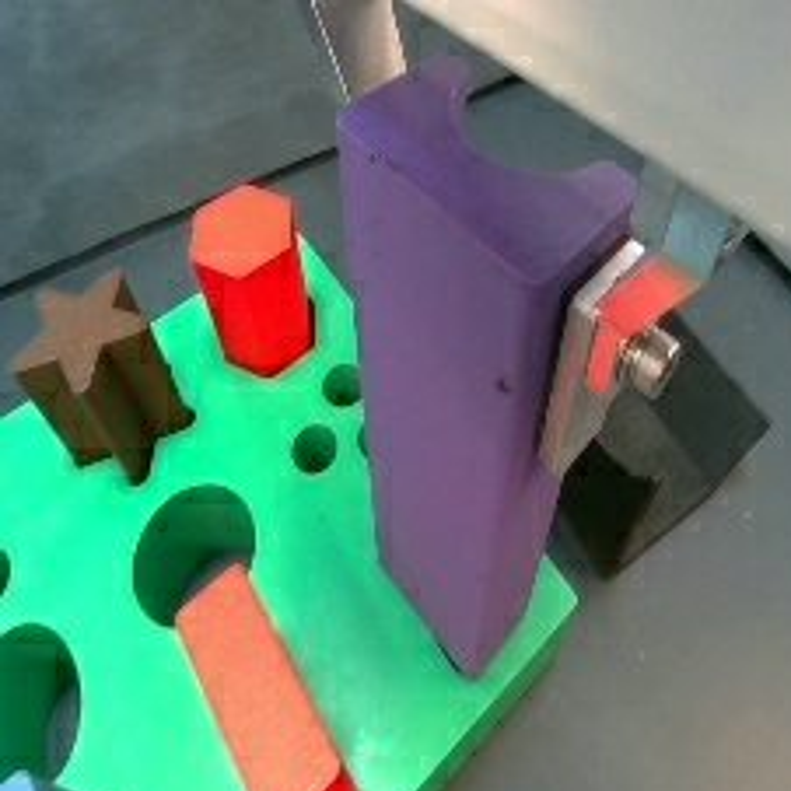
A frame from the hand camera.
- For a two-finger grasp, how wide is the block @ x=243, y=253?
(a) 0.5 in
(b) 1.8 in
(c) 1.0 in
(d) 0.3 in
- (b) 1.8 in
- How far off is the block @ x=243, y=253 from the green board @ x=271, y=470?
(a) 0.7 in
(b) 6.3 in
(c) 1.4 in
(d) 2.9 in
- (d) 2.9 in
